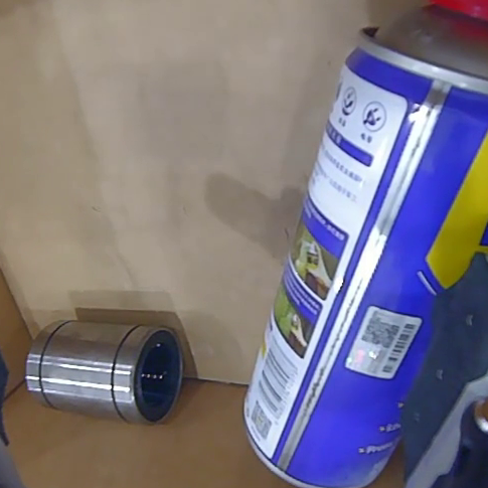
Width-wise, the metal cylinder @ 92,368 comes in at 4.8cm.
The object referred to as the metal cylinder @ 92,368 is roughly 8.5cm long.
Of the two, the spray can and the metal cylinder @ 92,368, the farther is the metal cylinder.
